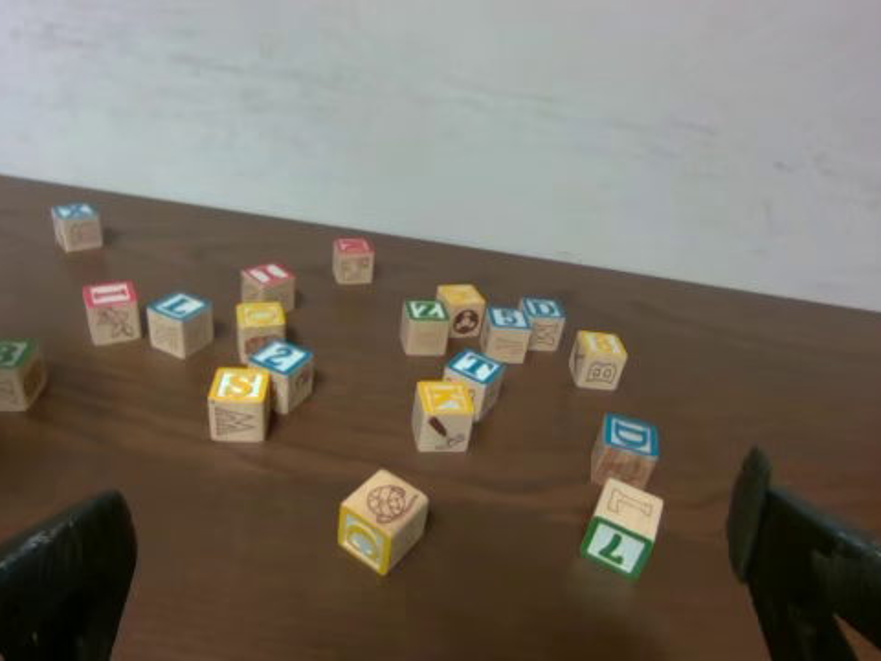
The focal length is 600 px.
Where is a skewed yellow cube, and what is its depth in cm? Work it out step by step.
Location: (237, 401)
Opposite edges: (238, 368), (238, 441)
Span in pixels = 441 − 368 = 73 px
True span ≈ 4.1 cm
Distance from the camera = focal length × true span ÷ span in pixels = 600 × 4.1 ÷ 73 = 33.7 cm
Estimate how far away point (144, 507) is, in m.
0.291
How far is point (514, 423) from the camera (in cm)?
38.5
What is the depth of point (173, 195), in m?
0.618
